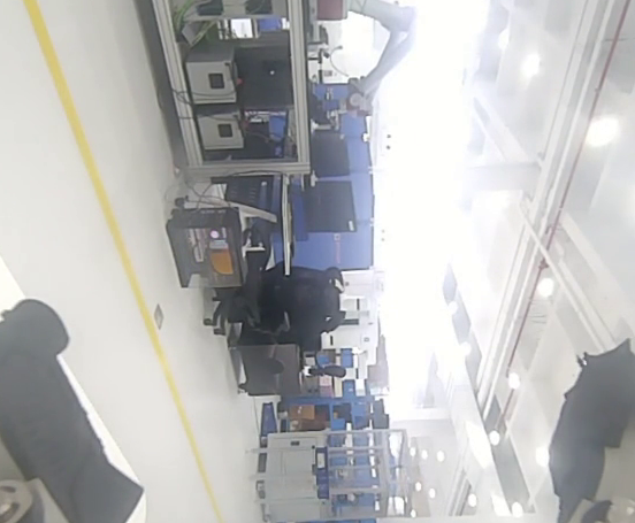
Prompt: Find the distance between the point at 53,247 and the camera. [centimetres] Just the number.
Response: 200.3

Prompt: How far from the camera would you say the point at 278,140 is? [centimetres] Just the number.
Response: 389.9

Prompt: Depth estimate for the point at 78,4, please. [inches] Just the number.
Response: 95.2

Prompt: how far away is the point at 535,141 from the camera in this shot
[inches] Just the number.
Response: 246.4

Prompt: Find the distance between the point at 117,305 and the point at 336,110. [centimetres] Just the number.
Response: 254.6

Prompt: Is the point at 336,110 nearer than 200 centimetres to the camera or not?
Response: No

